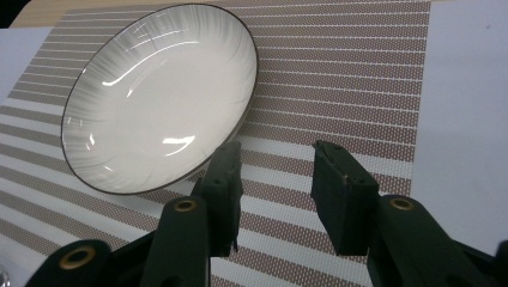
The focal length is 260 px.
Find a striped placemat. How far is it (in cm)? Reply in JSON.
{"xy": [340, 48], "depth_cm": 21.4}
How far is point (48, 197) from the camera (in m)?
0.24
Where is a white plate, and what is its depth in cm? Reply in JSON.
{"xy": [159, 98], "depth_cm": 24.5}
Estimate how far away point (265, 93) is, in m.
0.22
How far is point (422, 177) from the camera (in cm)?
16.0
